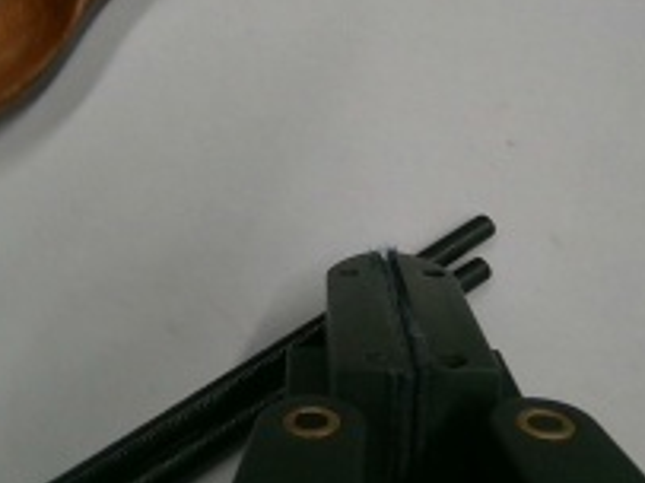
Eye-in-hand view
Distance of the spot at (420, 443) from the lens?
Roughly 73 mm.
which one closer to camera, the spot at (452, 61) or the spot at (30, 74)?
The spot at (30, 74).
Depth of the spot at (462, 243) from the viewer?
Roughly 124 mm.
